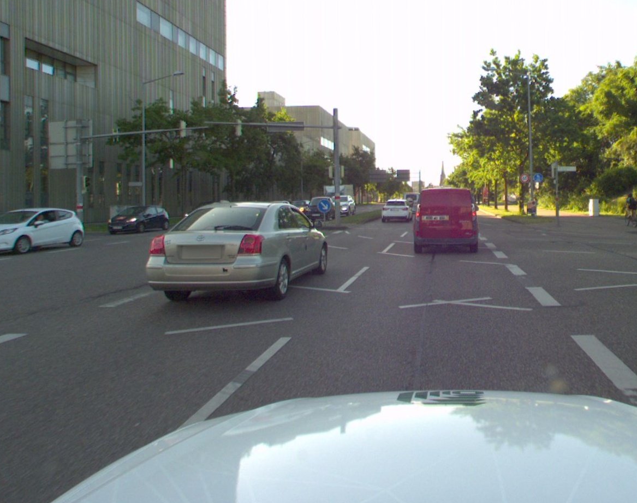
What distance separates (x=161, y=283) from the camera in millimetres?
7228

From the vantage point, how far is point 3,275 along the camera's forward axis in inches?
507

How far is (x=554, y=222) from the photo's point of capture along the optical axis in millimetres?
27876

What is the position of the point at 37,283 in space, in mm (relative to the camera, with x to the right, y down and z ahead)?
(-4961, 507, 11316)

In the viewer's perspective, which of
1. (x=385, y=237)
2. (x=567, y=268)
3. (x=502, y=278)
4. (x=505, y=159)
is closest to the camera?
(x=502, y=278)

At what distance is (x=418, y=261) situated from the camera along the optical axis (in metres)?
12.1

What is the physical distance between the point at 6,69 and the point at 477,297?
38.2 m

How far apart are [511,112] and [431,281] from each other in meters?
32.1

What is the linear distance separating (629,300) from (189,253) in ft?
19.1

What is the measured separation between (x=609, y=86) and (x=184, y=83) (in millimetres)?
43421

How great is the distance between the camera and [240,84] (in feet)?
169

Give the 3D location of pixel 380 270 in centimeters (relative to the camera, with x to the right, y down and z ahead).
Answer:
(135, 38, 1090)

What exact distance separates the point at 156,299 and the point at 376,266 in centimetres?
503

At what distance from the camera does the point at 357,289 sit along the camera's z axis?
8.77m

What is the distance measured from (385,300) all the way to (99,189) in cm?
4264

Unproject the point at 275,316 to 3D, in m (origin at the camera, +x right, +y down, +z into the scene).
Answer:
(-0.45, 0.79, 7.08)

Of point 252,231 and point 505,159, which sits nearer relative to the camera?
point 252,231

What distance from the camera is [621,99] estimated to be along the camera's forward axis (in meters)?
43.4

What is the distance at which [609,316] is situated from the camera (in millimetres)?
5869

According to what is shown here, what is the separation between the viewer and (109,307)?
27.0 feet

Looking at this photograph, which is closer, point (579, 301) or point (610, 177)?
point (579, 301)

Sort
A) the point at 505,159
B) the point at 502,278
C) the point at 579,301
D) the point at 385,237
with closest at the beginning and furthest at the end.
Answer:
the point at 579,301, the point at 502,278, the point at 385,237, the point at 505,159

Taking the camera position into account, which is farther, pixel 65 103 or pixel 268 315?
pixel 65 103
